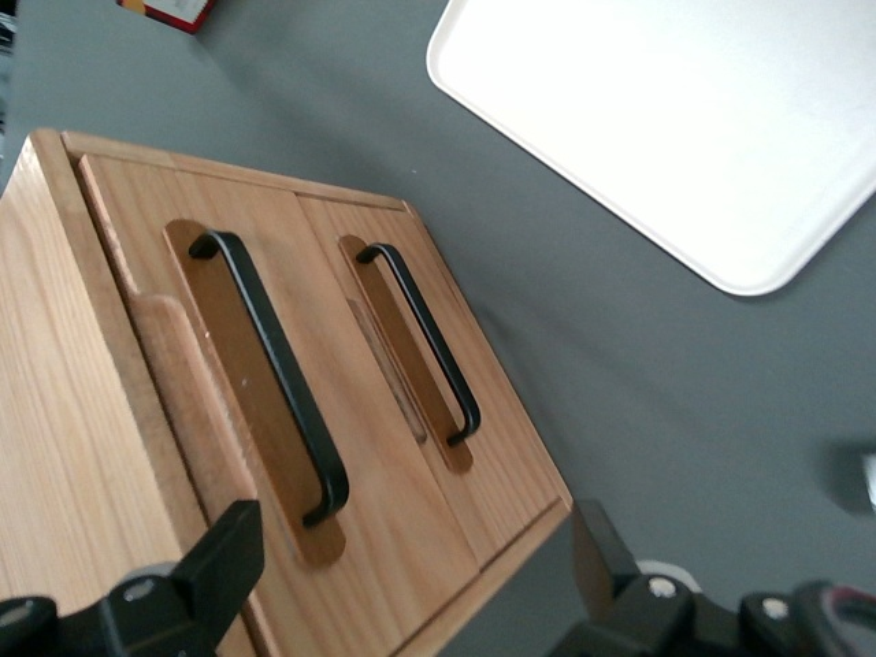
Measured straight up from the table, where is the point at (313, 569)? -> About 28.5 centimeters.
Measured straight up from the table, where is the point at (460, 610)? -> About 20.1 centimeters.
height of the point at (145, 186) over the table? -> About 28.7 centimeters.
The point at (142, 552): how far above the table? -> About 33.6 centimeters.
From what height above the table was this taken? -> About 44.8 centimeters.
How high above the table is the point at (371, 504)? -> About 23.2 centimeters.
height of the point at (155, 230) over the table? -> About 29.2 centimeters.
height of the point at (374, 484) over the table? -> About 22.3 centimeters.
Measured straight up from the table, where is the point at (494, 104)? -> About 0.0 centimeters.
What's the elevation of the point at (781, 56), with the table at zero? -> About 0.0 centimeters.
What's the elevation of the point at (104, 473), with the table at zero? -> About 33.5 centimeters.
